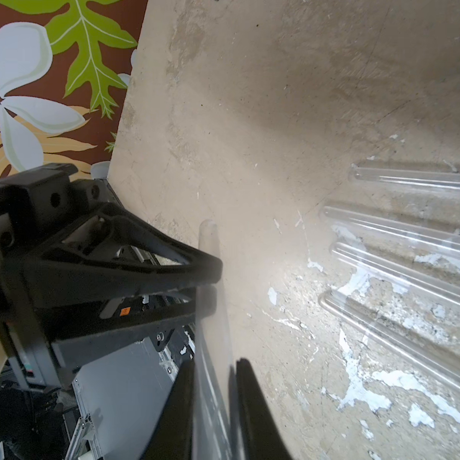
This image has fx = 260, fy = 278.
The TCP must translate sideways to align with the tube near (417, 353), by 15.3 centimeters right.
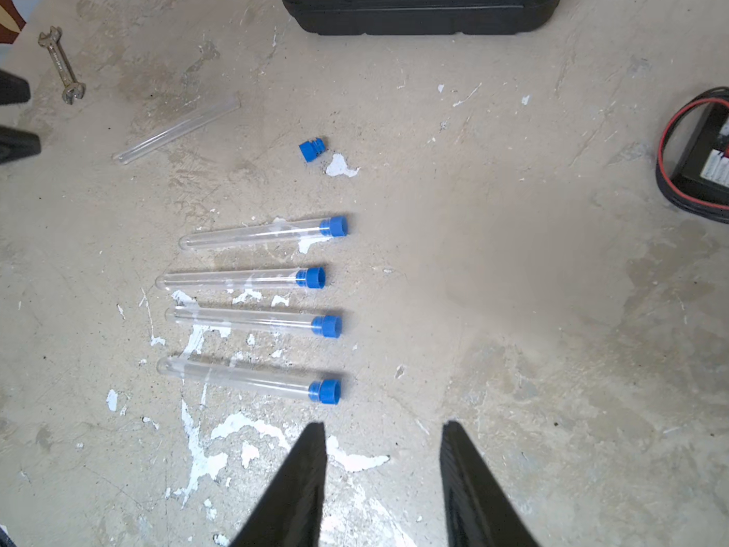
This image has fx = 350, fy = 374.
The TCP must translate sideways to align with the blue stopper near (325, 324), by 4.2 centimeters left.
